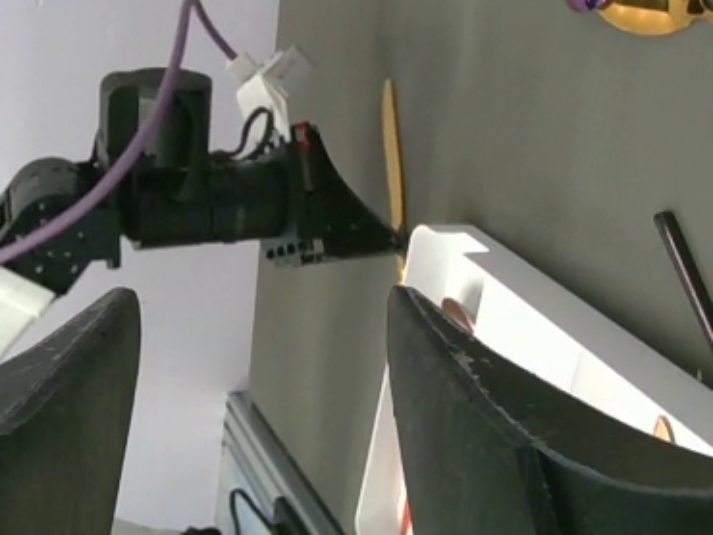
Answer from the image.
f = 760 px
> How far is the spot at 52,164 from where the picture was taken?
47.0 centimetres
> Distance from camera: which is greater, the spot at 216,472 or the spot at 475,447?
the spot at 216,472
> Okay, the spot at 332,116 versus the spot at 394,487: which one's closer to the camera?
the spot at 394,487
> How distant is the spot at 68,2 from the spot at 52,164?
39.3 centimetres
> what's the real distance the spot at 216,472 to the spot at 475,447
103.5 centimetres
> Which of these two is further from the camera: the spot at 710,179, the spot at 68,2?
the spot at 68,2
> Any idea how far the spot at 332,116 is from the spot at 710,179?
40.9 centimetres
